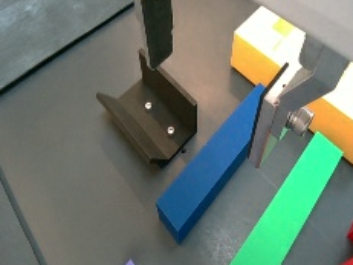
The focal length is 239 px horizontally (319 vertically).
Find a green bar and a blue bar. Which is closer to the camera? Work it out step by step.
Green bar: pixel (286, 228), depth ≈ 25.3 cm
Blue bar: pixel (222, 161), depth ≈ 28.8 cm
Depths: 25.3 < 28.8
Answer: green bar
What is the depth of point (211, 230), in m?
0.289
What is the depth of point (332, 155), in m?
0.292
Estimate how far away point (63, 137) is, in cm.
34.9
